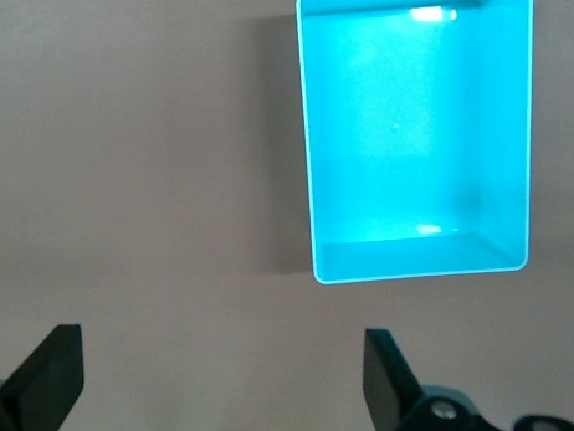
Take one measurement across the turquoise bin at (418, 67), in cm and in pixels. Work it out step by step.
Real size: about 24.8 cm
Edge pixels: (305, 135), (530, 121)
Size in pixels = sqrt((530 - 305)^2 + (135 - 121)^2) = 225 px
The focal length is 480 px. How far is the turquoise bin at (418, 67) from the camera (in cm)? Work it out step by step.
Distance = focal length * real size / size in pixels = 480 * 24.8 / 225 = 52.9 cm
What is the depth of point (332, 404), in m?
0.674
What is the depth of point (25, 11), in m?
0.593
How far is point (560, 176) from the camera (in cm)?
61.1
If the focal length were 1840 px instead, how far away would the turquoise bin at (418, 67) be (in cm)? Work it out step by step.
Distance = focal length * real size / size in pixels = 1840 * 24.8 / 225 = 202.8 cm
